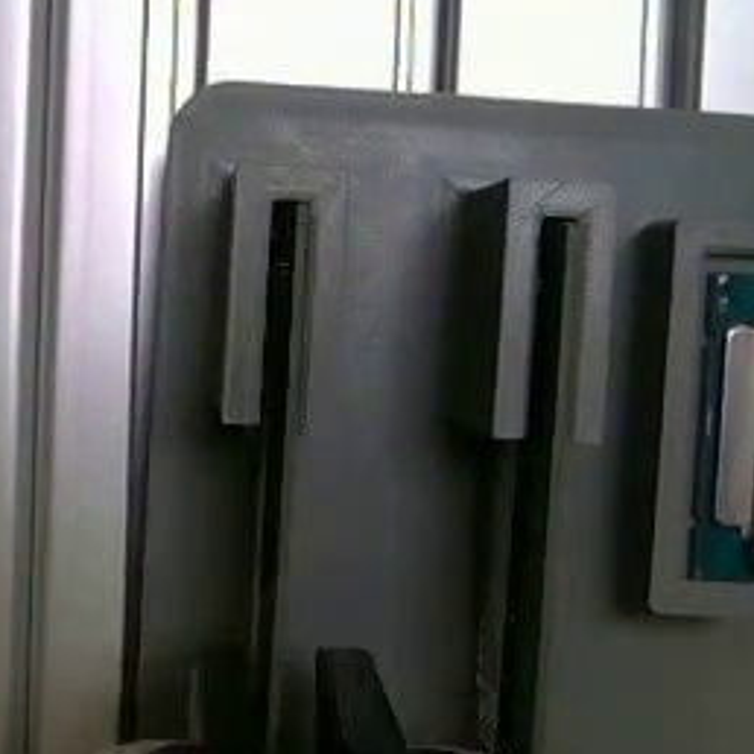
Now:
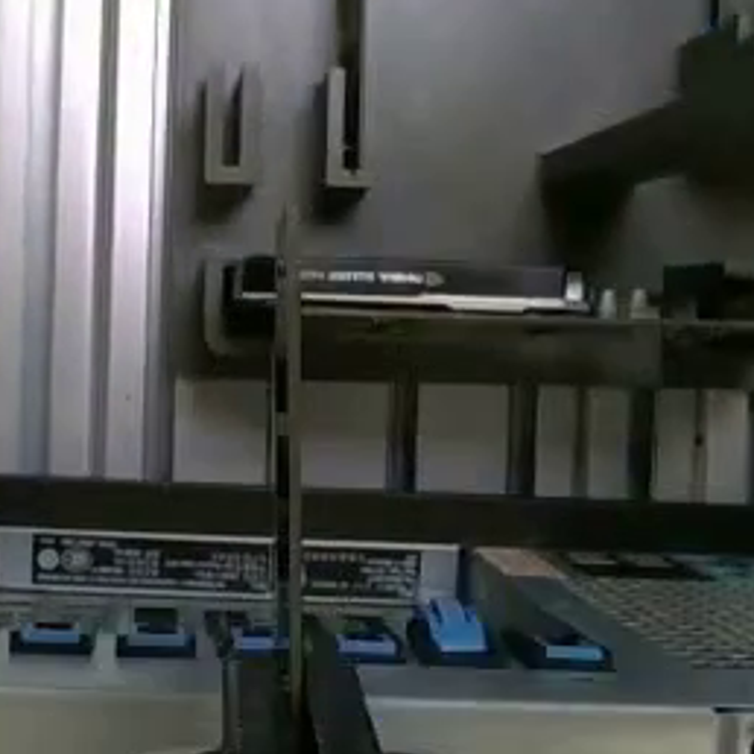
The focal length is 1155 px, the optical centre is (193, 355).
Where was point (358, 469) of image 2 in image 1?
out of view
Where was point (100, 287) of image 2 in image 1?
out of view
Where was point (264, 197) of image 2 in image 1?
out of view
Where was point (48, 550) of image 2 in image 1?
out of view
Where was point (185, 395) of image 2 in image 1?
out of view
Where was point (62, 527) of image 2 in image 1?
out of view
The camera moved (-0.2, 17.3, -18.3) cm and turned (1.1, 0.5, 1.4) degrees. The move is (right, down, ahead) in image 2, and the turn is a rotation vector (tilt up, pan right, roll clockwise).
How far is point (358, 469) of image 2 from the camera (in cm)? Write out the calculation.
In image 1: out of view, so can't triangulate
Estimated depth ≈ 37.4 cm
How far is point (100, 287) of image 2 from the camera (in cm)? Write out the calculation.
In image 1: out of view, so can't triangulate
Estimated depth ≈ 36.6 cm
